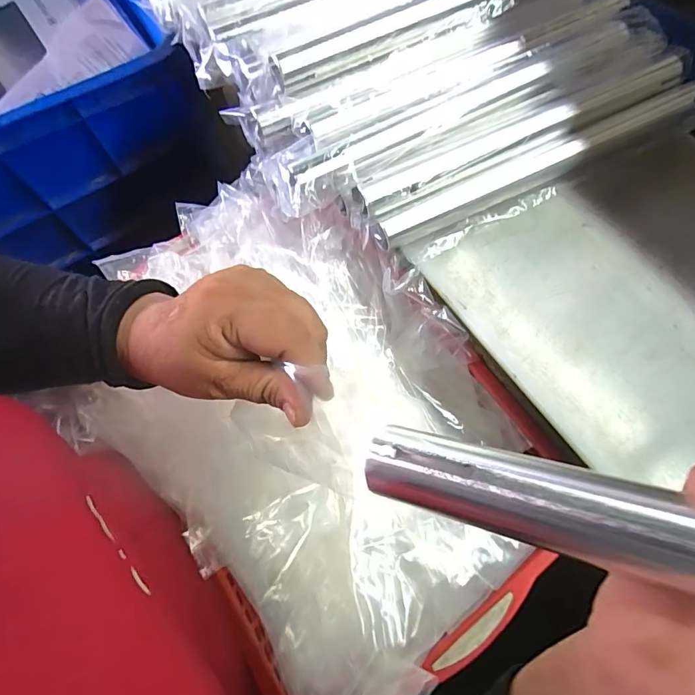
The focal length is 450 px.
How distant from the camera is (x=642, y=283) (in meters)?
0.362

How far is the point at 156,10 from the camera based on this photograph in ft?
1.477

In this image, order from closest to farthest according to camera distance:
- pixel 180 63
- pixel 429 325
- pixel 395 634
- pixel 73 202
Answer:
1. pixel 395 634
2. pixel 429 325
3. pixel 180 63
4. pixel 73 202

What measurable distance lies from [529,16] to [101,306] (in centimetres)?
42.8

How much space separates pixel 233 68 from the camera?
1.206 ft

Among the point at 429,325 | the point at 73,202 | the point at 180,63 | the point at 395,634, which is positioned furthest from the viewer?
the point at 73,202

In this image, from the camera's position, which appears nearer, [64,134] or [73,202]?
[64,134]

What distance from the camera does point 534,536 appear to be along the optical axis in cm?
15.2

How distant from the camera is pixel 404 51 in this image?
372 mm

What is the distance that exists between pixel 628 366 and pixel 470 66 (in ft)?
0.902

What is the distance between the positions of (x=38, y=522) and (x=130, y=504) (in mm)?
75

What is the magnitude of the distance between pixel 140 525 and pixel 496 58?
0.447 metres

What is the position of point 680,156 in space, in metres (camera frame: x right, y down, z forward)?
(0.298, -0.171, 0.396)

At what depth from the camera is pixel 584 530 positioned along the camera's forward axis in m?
0.144

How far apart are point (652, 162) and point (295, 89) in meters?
0.316

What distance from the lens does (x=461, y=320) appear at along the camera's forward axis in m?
0.353

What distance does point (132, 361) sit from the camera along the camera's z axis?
246mm

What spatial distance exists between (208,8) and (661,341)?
1.553 ft

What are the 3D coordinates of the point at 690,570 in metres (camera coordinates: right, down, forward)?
(0.100, 0.065, 0.129)

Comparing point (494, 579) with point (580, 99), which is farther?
point (580, 99)

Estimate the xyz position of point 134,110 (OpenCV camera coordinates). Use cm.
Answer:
(-22.9, -25.5, 48.8)

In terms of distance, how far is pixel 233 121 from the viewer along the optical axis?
376mm

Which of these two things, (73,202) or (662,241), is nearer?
(662,241)
